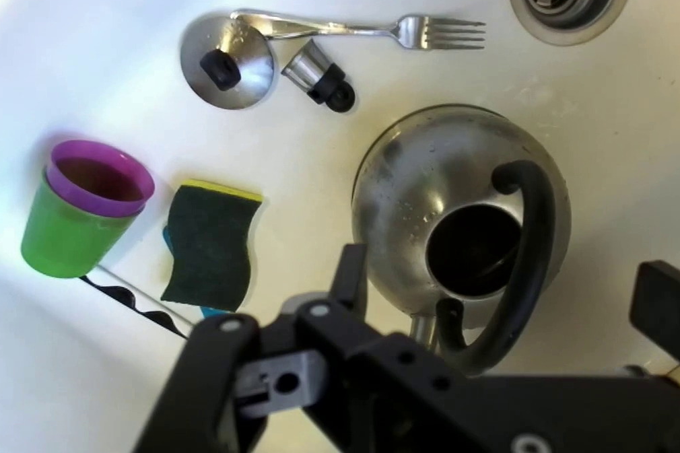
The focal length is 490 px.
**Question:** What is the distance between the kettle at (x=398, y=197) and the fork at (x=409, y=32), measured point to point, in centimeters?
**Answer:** 15.3

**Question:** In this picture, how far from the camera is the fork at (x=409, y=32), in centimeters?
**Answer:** 42.2

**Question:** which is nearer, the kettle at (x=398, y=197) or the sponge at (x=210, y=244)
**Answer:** kettle

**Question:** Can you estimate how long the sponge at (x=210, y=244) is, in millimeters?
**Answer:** 118

